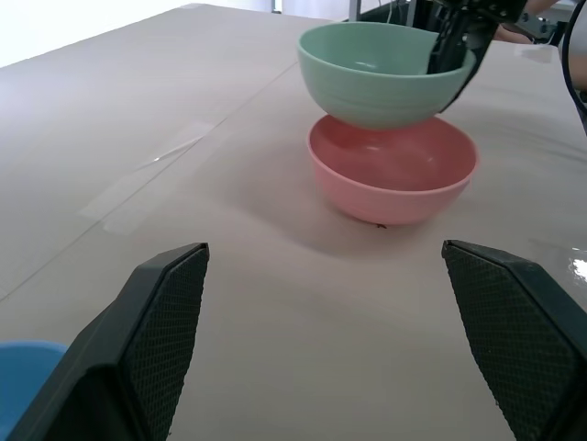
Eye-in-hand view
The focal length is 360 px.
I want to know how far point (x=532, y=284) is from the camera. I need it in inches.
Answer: Maybe 2.7 inches.
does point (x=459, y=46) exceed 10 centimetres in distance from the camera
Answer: Yes
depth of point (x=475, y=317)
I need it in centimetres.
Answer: Looks like 8.6 centimetres.
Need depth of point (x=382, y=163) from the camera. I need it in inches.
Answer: The depth is 13.1 inches.
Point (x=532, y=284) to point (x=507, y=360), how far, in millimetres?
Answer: I'd say 17 millimetres.
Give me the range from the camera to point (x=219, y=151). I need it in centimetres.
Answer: I'd say 38.1 centimetres.
